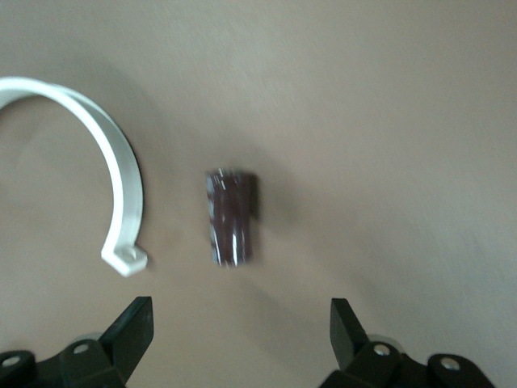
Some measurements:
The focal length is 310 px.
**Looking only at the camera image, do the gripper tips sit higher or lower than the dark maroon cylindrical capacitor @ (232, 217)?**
Lower.

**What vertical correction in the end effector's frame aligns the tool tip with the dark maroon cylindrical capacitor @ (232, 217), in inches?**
up by 1.8

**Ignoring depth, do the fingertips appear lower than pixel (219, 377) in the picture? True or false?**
False.

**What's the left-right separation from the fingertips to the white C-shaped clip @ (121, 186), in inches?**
left by 3.4

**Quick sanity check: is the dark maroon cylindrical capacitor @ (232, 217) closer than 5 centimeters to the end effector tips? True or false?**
False.

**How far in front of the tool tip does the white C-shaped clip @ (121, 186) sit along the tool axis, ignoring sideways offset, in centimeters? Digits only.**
5.7

